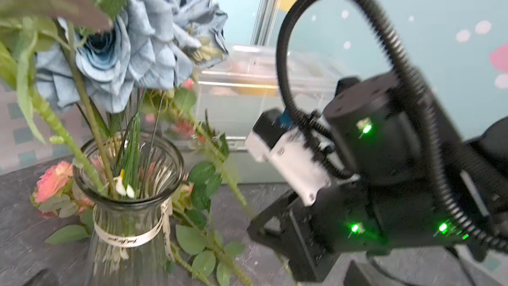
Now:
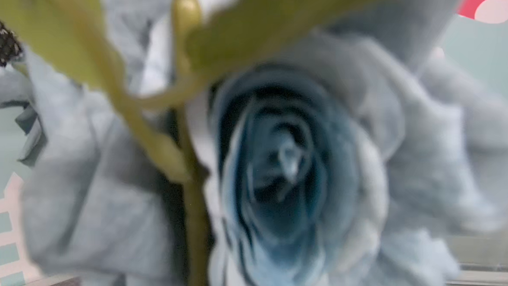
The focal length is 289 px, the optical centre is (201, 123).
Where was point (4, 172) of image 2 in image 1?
out of view
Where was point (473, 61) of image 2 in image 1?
[323, 9]
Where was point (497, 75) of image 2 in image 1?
[334, 21]
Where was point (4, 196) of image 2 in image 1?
out of view
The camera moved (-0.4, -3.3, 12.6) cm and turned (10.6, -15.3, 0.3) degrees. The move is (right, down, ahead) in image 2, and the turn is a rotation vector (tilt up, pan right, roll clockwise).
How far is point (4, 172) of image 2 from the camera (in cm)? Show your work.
Same point in image 1: out of view, so can't triangulate
Depth by eye ≈ 39.0 cm
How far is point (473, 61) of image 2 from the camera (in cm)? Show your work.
Same point in image 1: (323, 9)
Lens distortion: small, but non-square pixels can throw off triangulation
Depth by eye ≈ 50.3 cm
